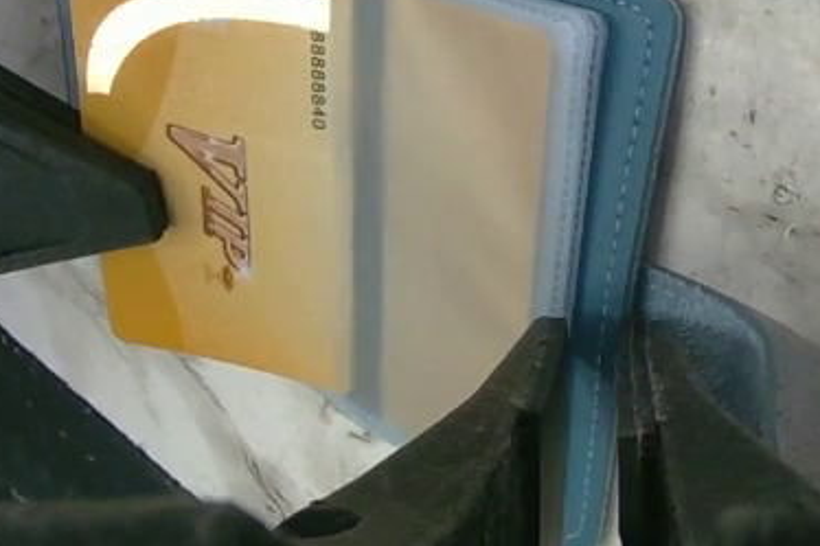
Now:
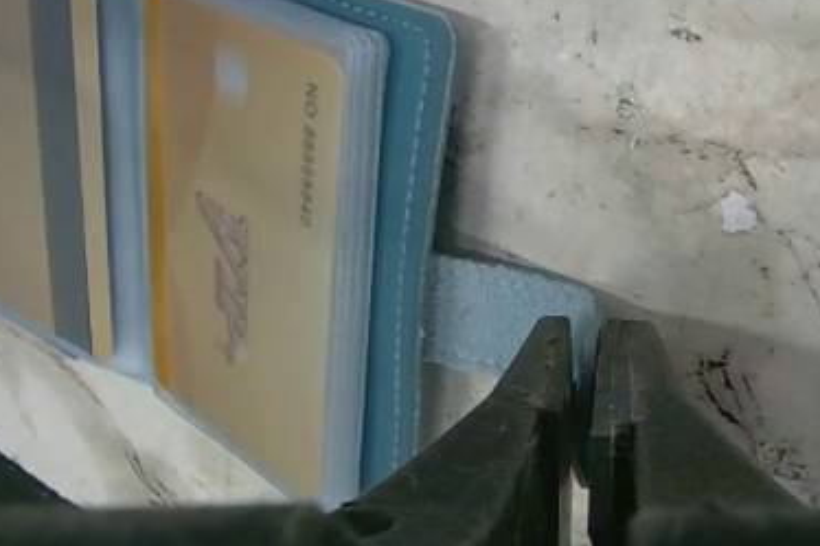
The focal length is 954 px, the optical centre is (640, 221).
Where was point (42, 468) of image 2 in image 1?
[166, 458]
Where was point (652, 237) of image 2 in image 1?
[801, 331]
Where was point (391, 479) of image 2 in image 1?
on the gripper
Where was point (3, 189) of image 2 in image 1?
hidden
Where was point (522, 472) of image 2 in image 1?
on the gripper
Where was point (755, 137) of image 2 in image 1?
out of view
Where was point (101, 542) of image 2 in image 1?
on the gripper
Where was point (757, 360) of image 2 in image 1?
out of view
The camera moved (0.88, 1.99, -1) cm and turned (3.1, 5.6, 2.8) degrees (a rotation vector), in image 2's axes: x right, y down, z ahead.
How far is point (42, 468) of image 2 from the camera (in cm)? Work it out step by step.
In image 1: (166, 458)
Lens distortion: small
With the camera's turn undone = (166, 458) rotated by (-3.1, -5.6, -2.8) degrees = (49, 556)
Disparity in y = 556 - 468 = 88 px
Pixels from centre = 556 - 221 = 335 px
Depth = (focal length * move down - pixels from centre * move ahead) / disparity = (954 * 1.99 - 335 * (-1)) / 88 = (1898.46 - (-335)) / 88 = 2233.46 / 88 = 25.4 cm
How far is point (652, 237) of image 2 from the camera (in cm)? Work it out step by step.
In image 1: (801, 331)
Lens distortion: small
With the camera's turn undone = (801, 331) rotated by (-3.1, -5.6, -2.8) degrees = (714, 376)
Disparity in y = 376 - 237 = 139 px
Pixels from centre = 376 - 221 = 155 px
Depth = (focal length * move down - pixels from centre * move ahead) / disparity = (954 * 1.99 - 155 * (-1)) / 139 = (1898.46 - (-155)) / 139 = 2053.46 / 139 = 14.8 cm
